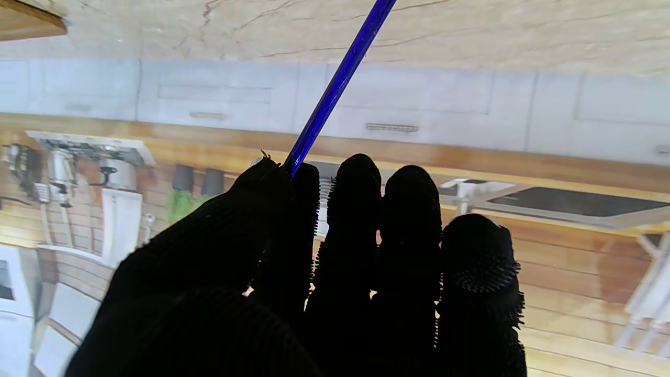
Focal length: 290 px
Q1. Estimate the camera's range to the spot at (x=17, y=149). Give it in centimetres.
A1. Maybe 69.1 centimetres.

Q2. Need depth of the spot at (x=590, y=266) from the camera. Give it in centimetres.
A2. That's 34.6 centimetres.

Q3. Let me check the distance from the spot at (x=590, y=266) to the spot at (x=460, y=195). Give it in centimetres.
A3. The distance is about 17.1 centimetres.

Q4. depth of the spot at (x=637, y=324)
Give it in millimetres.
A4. Close to 330 millimetres.

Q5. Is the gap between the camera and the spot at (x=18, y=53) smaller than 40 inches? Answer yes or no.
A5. Yes.

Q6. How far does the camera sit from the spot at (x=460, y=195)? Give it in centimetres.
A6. Maybe 39.7 centimetres.

